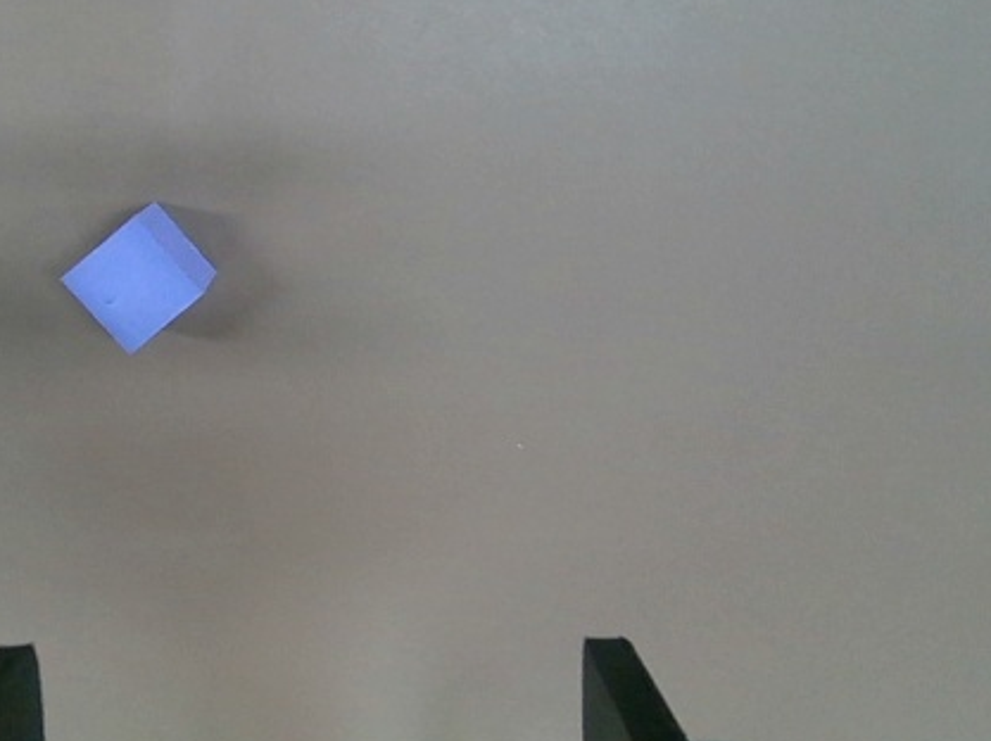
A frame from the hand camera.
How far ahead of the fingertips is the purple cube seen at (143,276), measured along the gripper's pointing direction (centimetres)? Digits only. 38.1
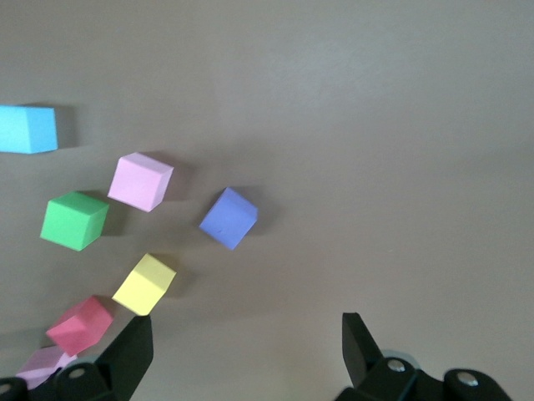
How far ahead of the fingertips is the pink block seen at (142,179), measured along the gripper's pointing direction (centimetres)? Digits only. 29.3
